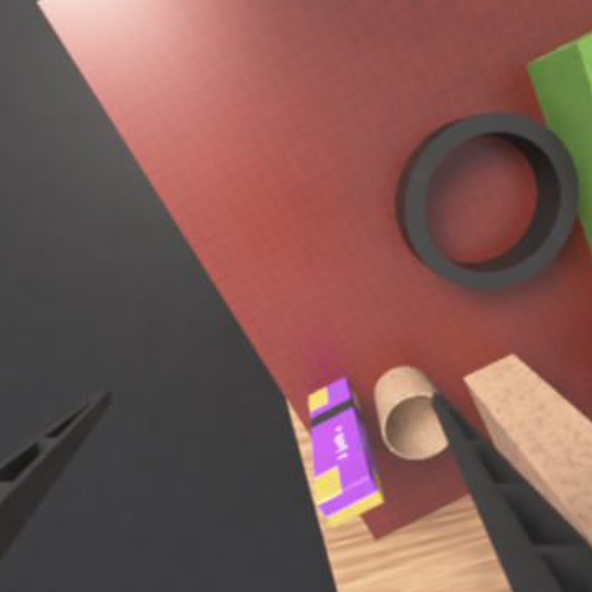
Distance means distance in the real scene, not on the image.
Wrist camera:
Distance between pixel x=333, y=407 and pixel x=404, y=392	42 mm
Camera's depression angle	73°
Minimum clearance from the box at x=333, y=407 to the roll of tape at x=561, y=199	87 mm
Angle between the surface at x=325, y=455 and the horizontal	90°
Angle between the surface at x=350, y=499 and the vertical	89°
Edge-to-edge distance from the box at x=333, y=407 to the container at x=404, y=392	10 mm
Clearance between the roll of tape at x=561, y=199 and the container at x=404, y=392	62 mm
